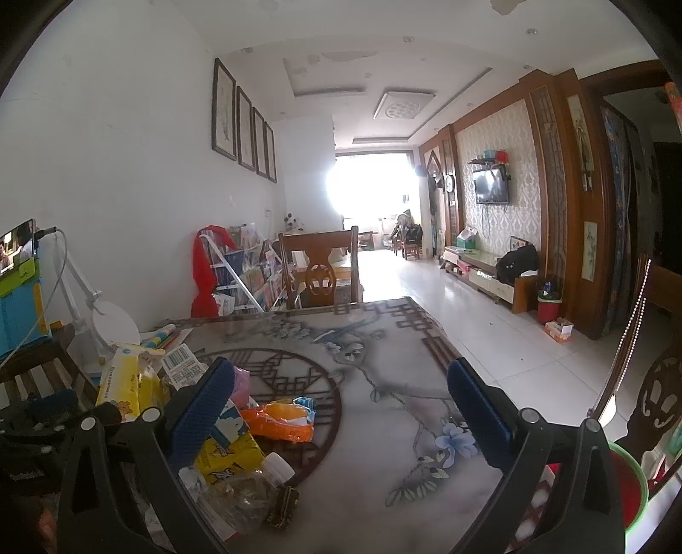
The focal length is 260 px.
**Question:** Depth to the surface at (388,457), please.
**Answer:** It's about 27.2 cm away.

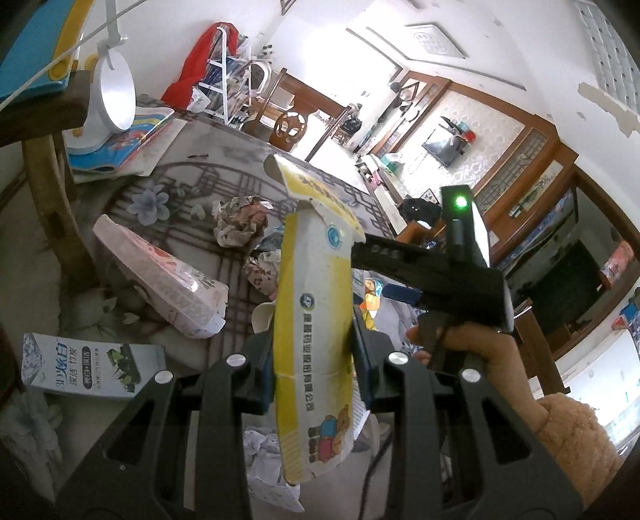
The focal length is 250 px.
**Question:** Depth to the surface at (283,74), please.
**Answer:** It's about 100.2 cm away.

